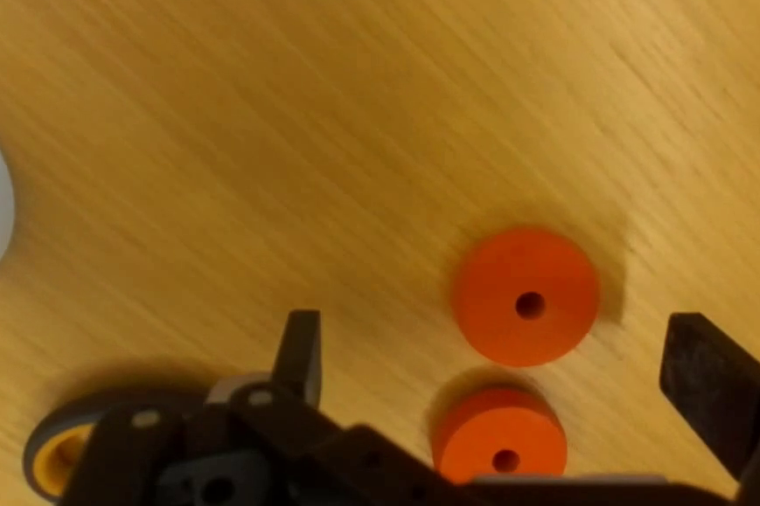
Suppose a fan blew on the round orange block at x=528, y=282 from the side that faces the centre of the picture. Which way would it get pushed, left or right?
right
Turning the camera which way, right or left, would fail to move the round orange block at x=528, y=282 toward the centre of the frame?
left
